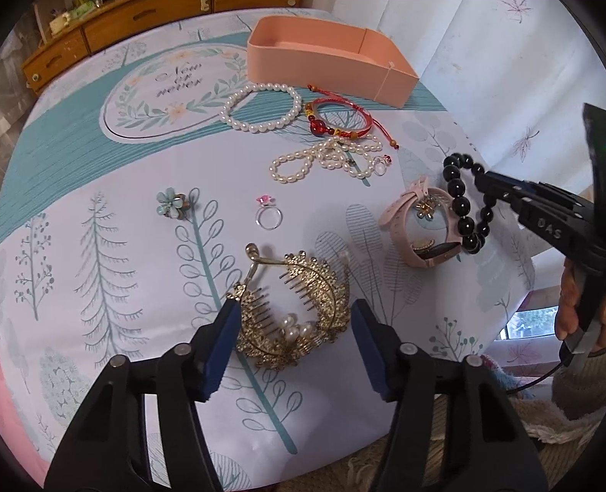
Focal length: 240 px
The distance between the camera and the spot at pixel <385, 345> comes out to 81 mm.
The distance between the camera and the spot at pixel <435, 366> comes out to 65 mm.
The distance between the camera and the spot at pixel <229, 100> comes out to 185 mm.
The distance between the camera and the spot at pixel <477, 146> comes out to 347 mm.
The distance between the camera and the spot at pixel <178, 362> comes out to 66 mm.
